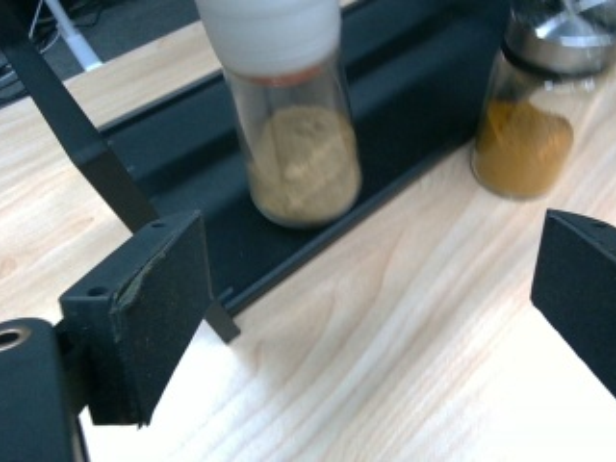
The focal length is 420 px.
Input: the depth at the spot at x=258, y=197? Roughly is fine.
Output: 24 cm
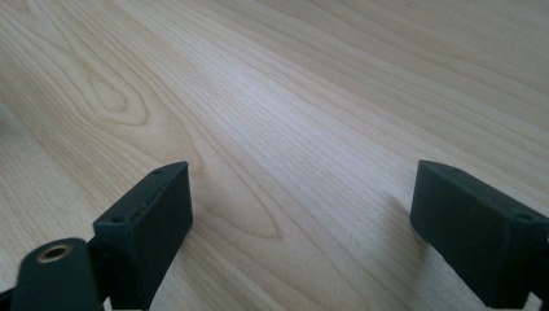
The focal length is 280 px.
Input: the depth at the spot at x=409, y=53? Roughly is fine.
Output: 14 cm
